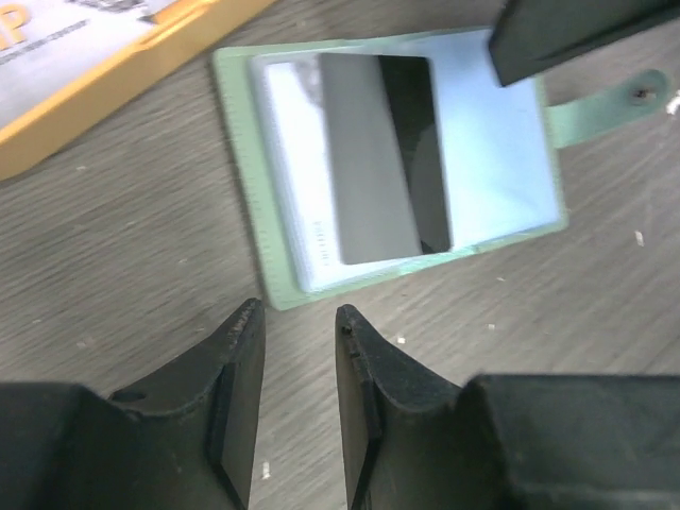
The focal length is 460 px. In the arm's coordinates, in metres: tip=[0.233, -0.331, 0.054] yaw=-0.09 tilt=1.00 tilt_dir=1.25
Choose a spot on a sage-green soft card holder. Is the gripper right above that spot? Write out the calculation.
Sage-green soft card holder: pixel (570, 122)
Going straight down, the gripper lands at: (268, 310)
Offset right in the image: about 0.154 m
Offset up in the image: about 0.093 m
Image right, in the arm's axes = (cos(yaw), sin(yaw)) = (cos(-0.09), sin(-0.09)) = (0.996, -0.090)
Image up, in the arm's axes = (-sin(yaw), cos(yaw)) = (0.090, 0.996)
Move = offset right * image right + offset up * image up = 0.154 * (0.996, -0.090) + 0.093 * (0.090, 0.996) = (0.162, 0.079) m
Goal = tip + move = (0.233, -0.331) + (0.162, 0.079) = (0.395, -0.252) m
Length of the move = sqrt(0.162^2 + 0.079^2) = 0.180 m
Lined up (within 0.02 m)? 0.180 >= 0.02, so no
